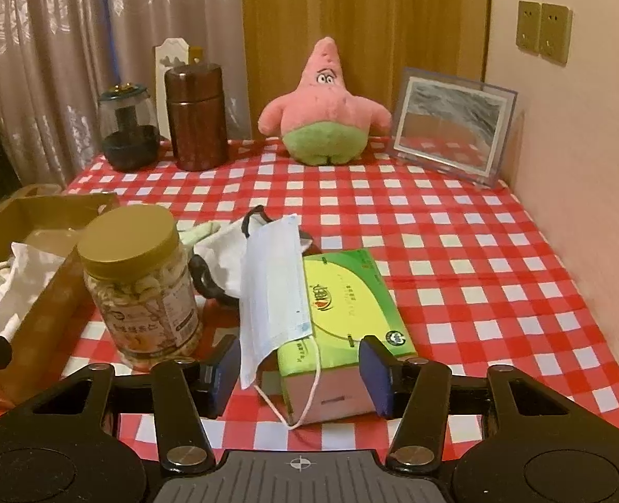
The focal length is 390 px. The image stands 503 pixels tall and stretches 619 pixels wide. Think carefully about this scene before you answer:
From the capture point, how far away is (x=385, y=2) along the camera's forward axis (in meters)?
0.651

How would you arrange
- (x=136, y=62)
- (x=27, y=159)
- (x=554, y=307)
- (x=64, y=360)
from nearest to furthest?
(x=64, y=360) → (x=554, y=307) → (x=136, y=62) → (x=27, y=159)

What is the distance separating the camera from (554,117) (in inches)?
18.67

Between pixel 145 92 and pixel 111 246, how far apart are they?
518 millimetres

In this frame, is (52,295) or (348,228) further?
(348,228)

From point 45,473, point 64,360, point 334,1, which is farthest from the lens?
point 334,1

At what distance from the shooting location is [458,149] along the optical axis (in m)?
0.644

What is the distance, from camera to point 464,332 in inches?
15.11

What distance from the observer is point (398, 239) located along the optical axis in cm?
52.3

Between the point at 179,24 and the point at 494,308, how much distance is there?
1.635m

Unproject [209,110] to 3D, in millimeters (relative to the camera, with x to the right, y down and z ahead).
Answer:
(-185, -261, 669)

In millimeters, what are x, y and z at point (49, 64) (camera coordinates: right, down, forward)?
(-1325, -960, 1487)

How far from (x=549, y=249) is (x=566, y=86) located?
24.1 cm

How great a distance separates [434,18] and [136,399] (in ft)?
2.715

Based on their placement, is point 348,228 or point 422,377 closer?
point 422,377

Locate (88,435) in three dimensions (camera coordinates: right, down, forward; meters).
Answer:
(-0.043, 0.036, 0.060)

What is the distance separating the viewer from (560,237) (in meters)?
0.480

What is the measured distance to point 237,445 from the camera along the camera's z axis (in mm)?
292

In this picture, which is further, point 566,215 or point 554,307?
point 566,215

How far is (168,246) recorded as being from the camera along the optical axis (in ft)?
1.025

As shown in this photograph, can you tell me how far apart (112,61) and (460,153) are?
162.9cm

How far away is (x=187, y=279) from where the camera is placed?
34.9 centimetres

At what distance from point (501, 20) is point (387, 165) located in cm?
39.0
